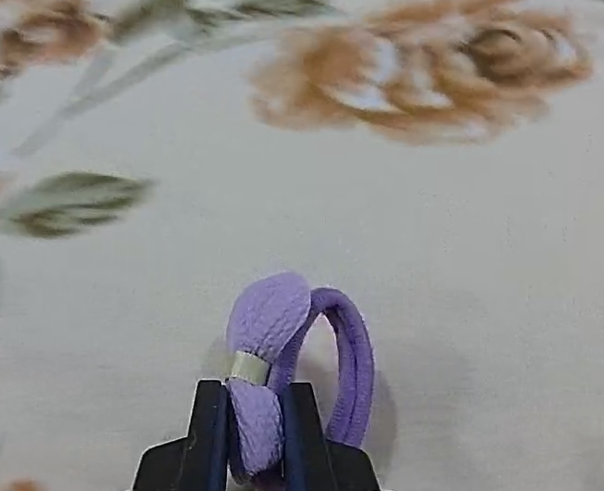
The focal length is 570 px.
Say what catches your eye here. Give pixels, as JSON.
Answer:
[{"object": "purple hair tie", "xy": [265, 346]}]

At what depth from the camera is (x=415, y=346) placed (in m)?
0.159

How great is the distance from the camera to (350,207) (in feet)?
0.649

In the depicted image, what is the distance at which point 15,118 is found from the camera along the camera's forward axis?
285 mm

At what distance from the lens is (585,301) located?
0.509 ft

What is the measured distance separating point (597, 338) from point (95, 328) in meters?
0.160

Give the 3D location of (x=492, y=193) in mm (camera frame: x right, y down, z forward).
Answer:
(66, -18, 189)

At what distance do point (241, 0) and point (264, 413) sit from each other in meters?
0.267

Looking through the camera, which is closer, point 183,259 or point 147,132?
point 183,259

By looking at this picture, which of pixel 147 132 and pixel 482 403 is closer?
pixel 482 403

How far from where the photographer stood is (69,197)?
23.2 centimetres

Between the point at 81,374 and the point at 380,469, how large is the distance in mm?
101

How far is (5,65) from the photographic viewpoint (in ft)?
1.076

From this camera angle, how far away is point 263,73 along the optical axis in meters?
0.259

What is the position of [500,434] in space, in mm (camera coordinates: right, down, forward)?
(52, 48, 137)

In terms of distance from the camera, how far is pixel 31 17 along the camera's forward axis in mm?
346

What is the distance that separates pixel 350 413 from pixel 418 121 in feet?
0.444

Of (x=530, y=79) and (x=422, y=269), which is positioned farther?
(x=530, y=79)
